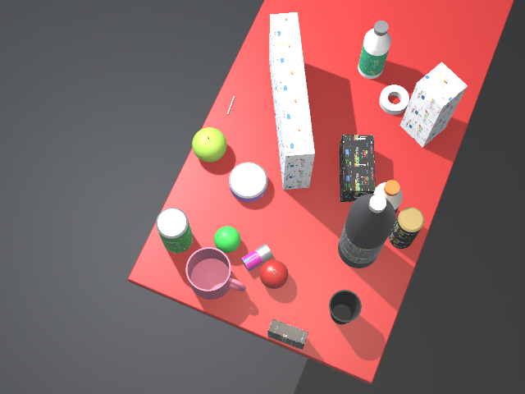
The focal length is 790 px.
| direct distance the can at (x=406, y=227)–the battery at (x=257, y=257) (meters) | 0.32 |
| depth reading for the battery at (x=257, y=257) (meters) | 1.67 |
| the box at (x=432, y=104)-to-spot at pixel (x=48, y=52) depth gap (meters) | 1.25 |
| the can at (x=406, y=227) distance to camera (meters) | 1.58 |
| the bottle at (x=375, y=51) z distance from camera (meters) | 1.72 |
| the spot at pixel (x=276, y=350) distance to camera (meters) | 2.51 |
